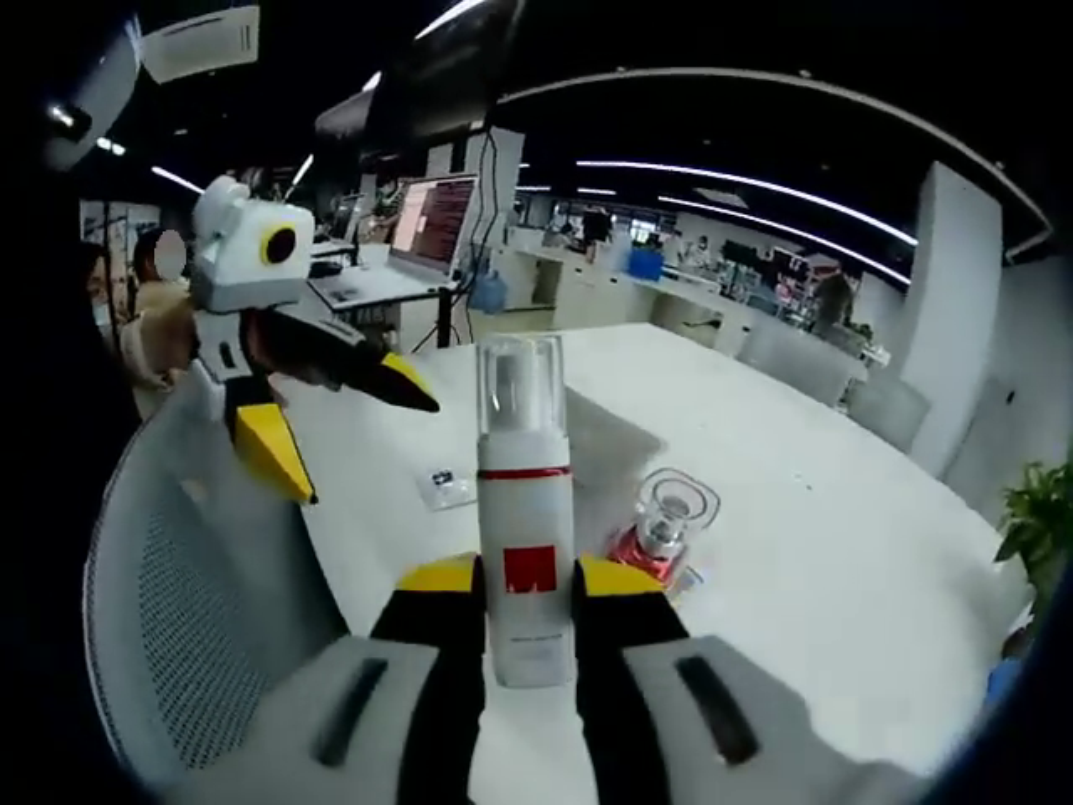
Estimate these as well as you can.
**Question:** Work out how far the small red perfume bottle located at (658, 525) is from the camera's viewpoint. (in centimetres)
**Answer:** 15 cm.

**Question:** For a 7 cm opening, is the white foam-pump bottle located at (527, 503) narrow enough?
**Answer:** Yep.

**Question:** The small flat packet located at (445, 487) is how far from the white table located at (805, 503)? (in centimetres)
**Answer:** 50 cm.

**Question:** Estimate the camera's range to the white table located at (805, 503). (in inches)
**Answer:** 15 in.

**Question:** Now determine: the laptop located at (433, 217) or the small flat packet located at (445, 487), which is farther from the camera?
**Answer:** The laptop.

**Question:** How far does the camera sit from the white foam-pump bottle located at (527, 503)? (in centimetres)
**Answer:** 10 cm.

